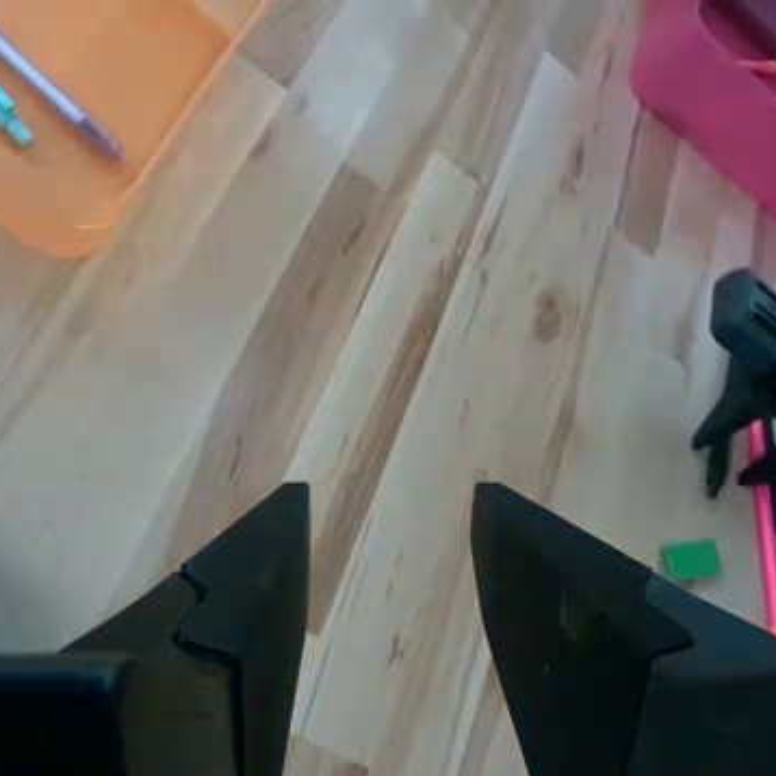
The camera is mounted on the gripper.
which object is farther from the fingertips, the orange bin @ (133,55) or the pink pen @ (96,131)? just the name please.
orange bin

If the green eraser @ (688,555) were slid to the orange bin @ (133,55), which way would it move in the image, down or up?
up

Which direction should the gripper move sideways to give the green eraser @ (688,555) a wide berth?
left

